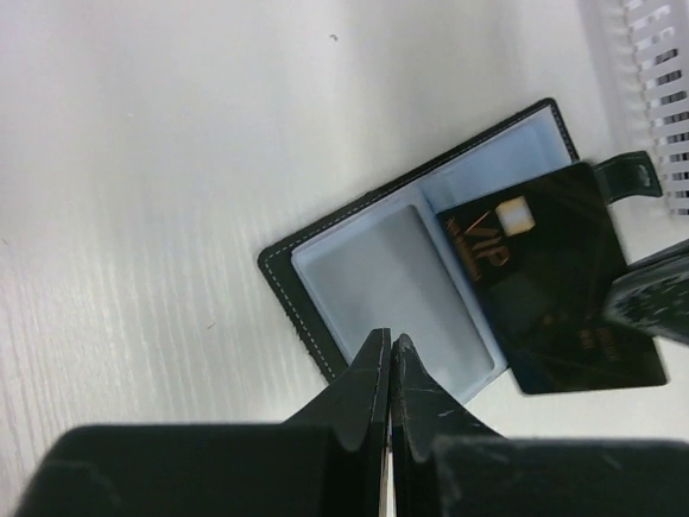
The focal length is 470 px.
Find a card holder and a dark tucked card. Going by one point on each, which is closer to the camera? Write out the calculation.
Card holder: pixel (373, 266), depth ≈ 18.8 cm
Dark tucked card: pixel (537, 246), depth ≈ 14.8 cm
Comparison: 14.8 < 18.8
Closer to the camera: dark tucked card
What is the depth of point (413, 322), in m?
0.199
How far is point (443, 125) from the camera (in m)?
0.204
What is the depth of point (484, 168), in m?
0.205
